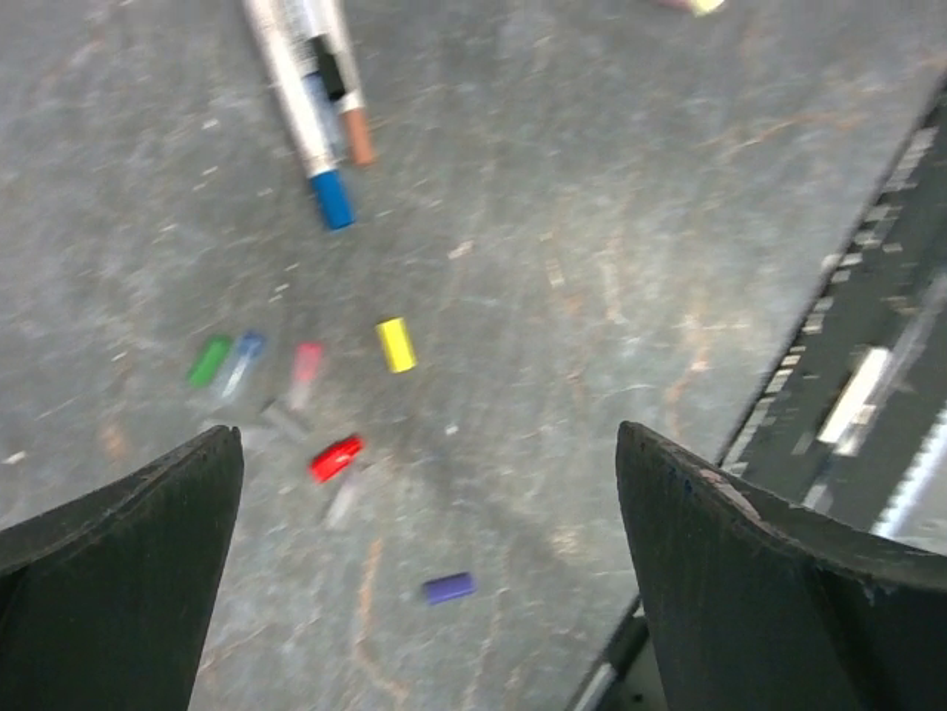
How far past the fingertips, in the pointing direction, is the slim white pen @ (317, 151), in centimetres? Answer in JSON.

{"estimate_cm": 23.5}

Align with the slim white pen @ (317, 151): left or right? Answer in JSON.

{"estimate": "left"}

